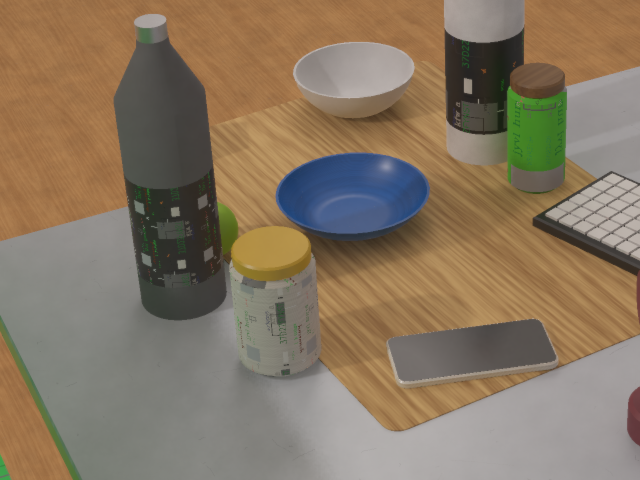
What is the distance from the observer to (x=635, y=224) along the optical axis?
1754mm

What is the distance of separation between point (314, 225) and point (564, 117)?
0.962 ft

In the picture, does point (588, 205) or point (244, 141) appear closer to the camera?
point (588, 205)

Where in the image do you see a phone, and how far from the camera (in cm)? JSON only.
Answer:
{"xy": [471, 353], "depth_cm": 159.9}

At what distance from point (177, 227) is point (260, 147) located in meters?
0.36

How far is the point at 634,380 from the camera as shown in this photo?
156.6cm

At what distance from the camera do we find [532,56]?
11.282 ft

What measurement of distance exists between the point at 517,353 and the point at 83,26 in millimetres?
2275

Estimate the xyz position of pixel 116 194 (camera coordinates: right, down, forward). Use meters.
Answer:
(-0.373, -0.083, 3.075)

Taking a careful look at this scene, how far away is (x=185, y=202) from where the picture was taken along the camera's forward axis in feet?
5.30

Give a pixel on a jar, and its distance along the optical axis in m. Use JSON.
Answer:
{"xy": [275, 301], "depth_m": 1.544}

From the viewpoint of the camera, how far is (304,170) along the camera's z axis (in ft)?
6.10

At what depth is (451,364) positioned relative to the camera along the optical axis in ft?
5.21

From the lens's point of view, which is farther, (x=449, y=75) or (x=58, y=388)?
(x=449, y=75)

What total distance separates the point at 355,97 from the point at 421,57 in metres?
1.53

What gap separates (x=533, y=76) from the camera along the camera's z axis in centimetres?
179.3

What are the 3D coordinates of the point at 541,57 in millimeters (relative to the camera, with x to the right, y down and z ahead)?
(453, -373, 3433)

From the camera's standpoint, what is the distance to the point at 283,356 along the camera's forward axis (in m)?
1.58

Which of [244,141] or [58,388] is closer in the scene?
[58,388]
